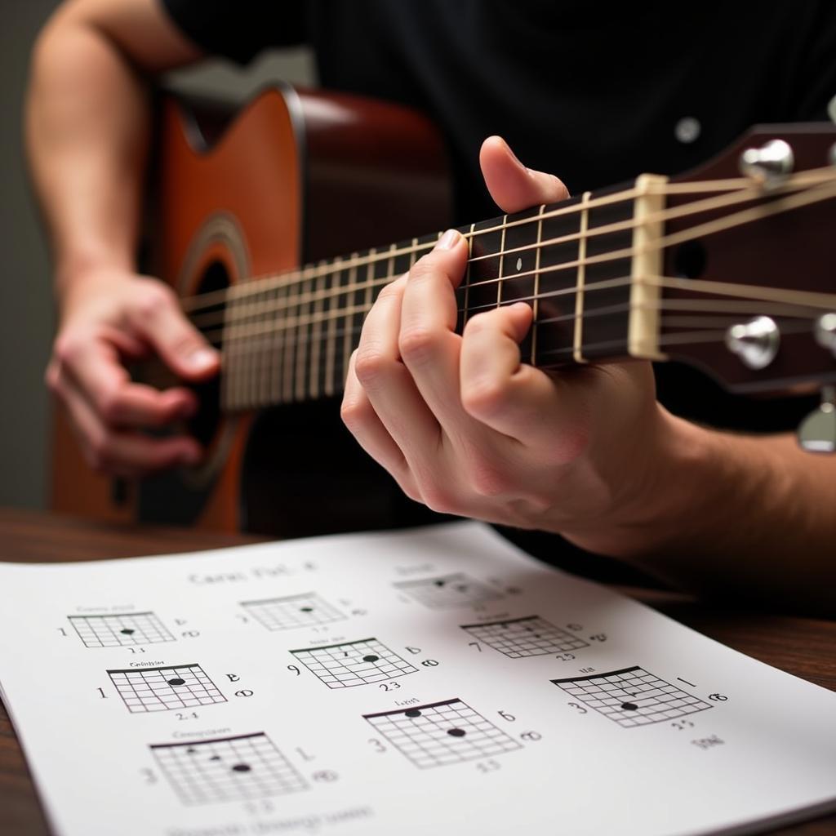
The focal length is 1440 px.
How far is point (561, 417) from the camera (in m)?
0.708
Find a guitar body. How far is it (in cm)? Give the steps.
Pixel: (259, 231)
Endpoints: (222, 528), (316, 94)
Size in pixels = sqrt((316 - 222)^2 + (528 - 94)^2) = 444 px
Actual size ≈ 34.4 cm
Depth = focal length * actual size / size in pixels = 1440 * 34.4 / 444 = 111.6 cm
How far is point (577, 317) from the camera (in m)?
0.685
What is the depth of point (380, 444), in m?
0.779
